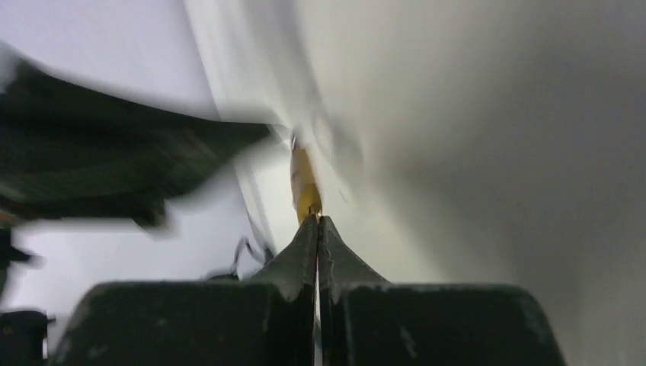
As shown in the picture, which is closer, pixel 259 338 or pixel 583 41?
pixel 259 338

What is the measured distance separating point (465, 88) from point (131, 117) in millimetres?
148

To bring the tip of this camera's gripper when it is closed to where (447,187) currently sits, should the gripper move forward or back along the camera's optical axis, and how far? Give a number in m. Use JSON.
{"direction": "back", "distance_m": 0.032}

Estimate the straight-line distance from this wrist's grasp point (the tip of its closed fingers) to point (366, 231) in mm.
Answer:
57

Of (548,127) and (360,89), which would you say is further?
(360,89)

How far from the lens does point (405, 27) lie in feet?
0.366

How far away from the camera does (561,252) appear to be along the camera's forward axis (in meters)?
0.084

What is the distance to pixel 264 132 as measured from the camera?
18.3 centimetres

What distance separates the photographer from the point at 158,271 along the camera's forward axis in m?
0.823

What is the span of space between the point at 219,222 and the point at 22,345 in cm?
49.4

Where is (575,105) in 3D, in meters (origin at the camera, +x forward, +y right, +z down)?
(0.070, 0.055, -0.017)

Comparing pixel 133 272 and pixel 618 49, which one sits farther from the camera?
pixel 133 272

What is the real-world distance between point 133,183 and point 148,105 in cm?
4.0

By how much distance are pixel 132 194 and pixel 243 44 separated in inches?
9.10

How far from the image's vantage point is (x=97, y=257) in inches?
30.13

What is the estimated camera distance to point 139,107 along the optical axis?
0.162 meters

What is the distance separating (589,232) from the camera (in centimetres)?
7.6

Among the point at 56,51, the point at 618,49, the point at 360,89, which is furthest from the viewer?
the point at 56,51

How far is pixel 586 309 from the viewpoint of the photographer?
0.083 m

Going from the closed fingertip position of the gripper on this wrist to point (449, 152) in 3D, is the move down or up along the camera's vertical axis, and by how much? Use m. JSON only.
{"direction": "up", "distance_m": 0.028}

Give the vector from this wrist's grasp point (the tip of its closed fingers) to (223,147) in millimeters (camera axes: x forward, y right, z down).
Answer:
(27, -51, -36)

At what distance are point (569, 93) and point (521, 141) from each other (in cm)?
1.7

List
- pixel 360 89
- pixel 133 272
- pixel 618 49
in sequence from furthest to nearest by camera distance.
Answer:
pixel 133 272 → pixel 360 89 → pixel 618 49

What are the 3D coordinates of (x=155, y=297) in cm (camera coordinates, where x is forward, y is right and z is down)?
(3.3, -1.7, 1.2)

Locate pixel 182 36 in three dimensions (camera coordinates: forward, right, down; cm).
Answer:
(74.3, -31.6, -33.6)

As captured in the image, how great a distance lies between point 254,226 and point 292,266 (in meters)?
0.775

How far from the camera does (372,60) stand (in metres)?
0.136
